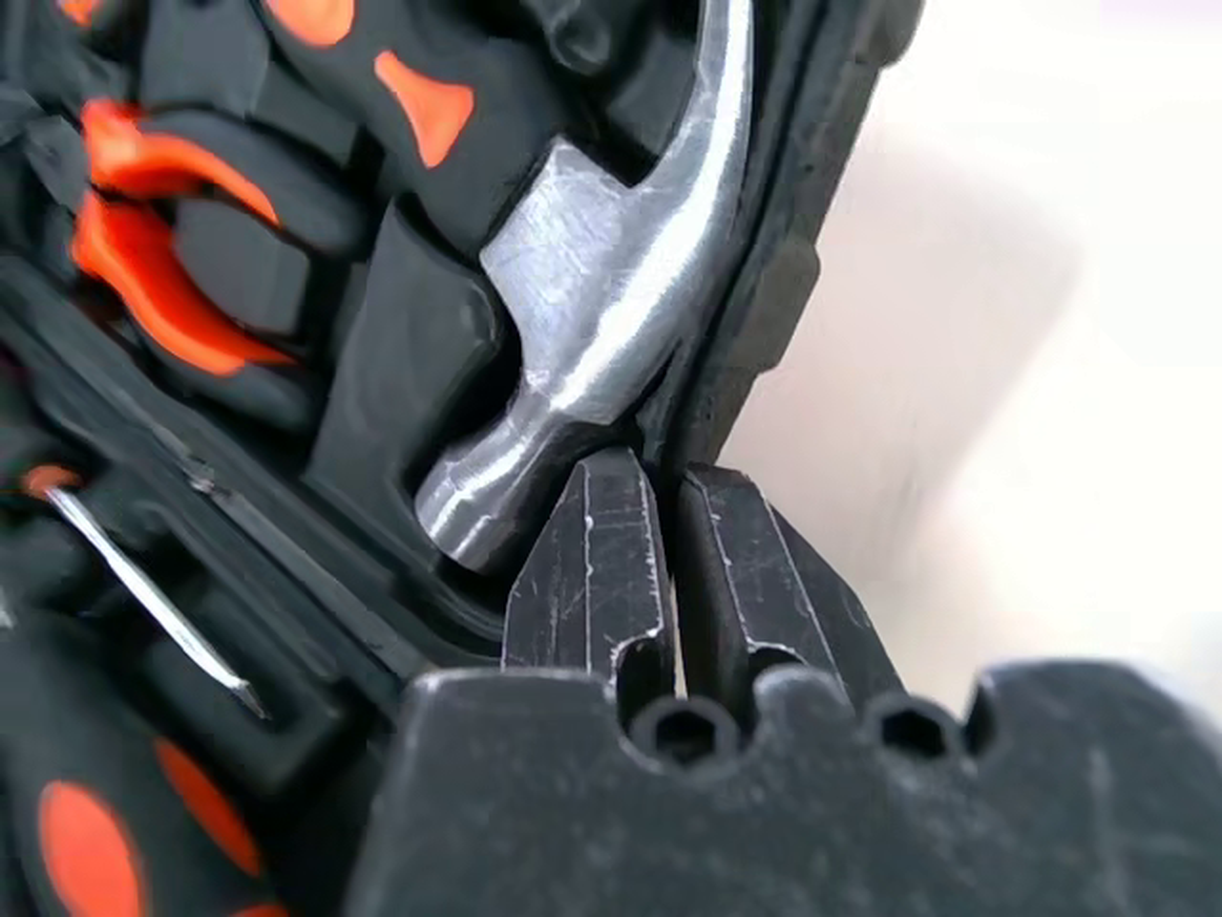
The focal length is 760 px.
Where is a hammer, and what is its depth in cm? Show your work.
Location: (611, 323)
Edges: (426, 534), (753, 52)
Apparent size = sqrt((753 - 426)**2 + (534 - 52)**2) = 582 px
True size ~ 6.8 cm
Distance from the camera = focal length * true size / apparent size = 760 * 6.8 / 582 = 8.9 cm
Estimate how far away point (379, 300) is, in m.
0.100
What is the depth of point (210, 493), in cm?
11.9
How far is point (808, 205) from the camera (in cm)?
7.5
